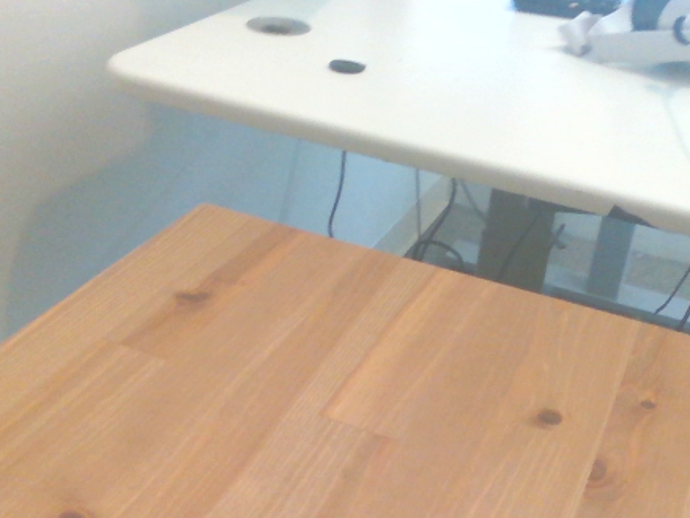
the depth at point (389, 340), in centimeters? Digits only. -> 58.4
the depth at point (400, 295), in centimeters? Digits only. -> 63.3
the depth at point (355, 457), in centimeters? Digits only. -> 48.3
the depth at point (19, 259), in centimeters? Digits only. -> 107.1
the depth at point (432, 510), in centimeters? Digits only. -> 45.1
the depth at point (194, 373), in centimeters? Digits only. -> 54.1
